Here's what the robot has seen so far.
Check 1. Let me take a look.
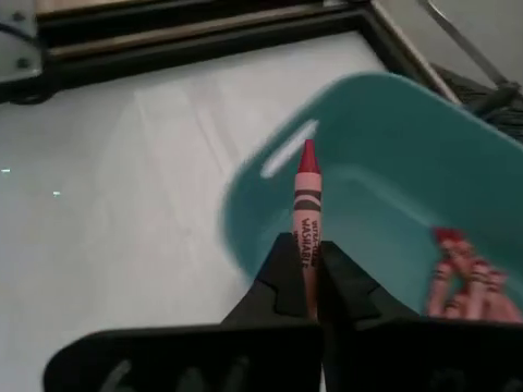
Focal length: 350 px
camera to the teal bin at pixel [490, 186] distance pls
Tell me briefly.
7.9 in.
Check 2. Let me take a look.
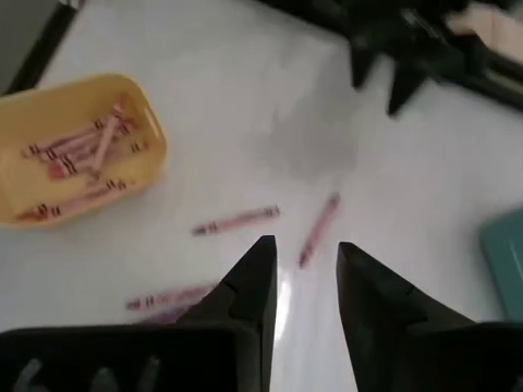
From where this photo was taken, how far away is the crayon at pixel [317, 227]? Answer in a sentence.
The depth is 15.5 in.
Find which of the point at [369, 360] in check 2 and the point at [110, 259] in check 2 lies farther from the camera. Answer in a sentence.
It's the point at [110, 259] in check 2.
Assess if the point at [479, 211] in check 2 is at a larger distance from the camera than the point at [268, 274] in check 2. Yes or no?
Yes
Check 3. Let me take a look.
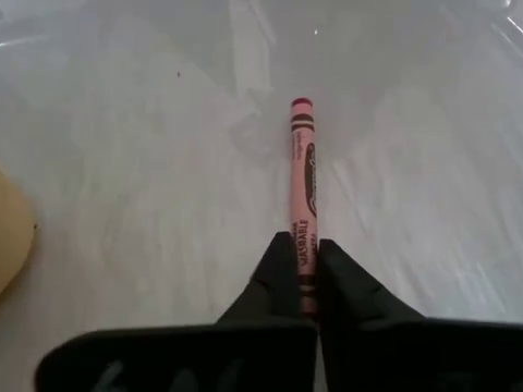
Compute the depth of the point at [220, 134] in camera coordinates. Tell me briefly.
Somewhere near 6.6 in.
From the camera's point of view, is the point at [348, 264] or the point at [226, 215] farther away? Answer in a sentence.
The point at [226, 215] sits farther back.
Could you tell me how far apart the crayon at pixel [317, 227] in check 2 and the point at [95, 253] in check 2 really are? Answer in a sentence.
I'd say 9.0 in.
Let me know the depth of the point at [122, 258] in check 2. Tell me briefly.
Looks like 13.6 in.
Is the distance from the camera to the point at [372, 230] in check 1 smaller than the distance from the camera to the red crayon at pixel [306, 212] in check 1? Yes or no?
No
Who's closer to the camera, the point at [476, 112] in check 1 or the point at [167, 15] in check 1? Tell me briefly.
Going with the point at [476, 112] in check 1.
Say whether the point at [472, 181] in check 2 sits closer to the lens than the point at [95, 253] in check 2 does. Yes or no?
No
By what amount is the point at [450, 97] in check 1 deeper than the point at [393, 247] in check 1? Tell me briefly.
Around 2.1 in deeper.
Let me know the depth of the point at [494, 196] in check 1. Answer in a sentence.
I'd estimate 8.0 in.
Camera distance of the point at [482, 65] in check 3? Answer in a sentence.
Its depth is about 7.3 in.
